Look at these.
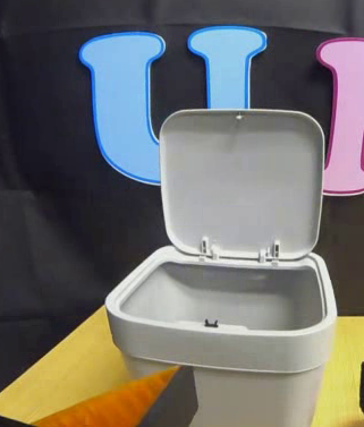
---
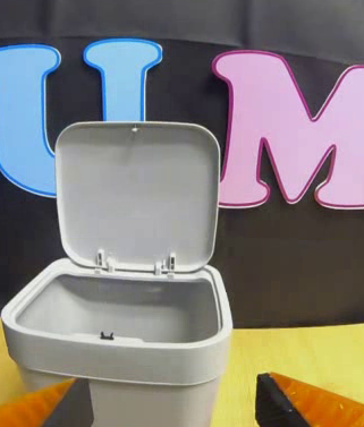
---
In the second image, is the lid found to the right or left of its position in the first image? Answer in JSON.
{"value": "left"}

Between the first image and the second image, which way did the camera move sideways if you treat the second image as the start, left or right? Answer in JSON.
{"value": "left"}

